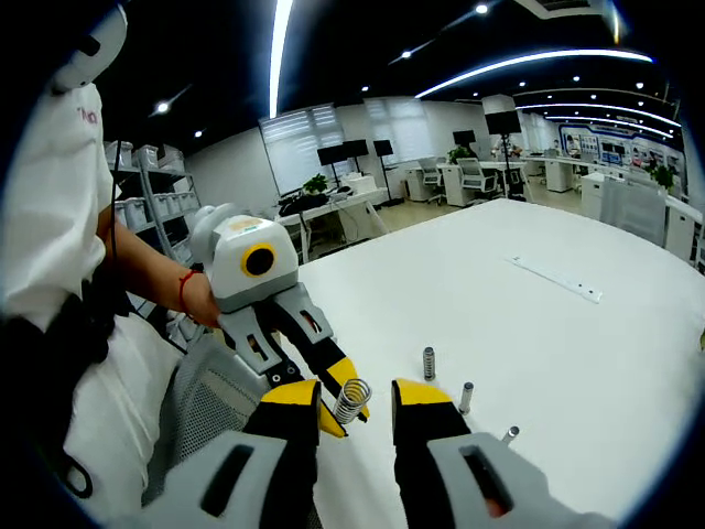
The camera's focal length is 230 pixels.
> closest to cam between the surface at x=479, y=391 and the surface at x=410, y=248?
the surface at x=479, y=391
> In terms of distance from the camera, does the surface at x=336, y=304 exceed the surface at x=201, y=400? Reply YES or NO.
YES
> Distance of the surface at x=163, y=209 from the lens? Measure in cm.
~159.1 centimeters
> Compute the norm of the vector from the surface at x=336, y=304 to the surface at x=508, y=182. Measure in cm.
~372.9 centimeters
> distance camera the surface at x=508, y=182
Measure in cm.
~291.5 centimeters
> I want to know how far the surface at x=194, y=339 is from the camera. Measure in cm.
~165.7 centimeters
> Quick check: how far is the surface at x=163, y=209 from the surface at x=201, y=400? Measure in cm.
~229.3 centimeters
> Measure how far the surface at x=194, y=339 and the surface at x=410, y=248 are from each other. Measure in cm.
~200.2 centimeters
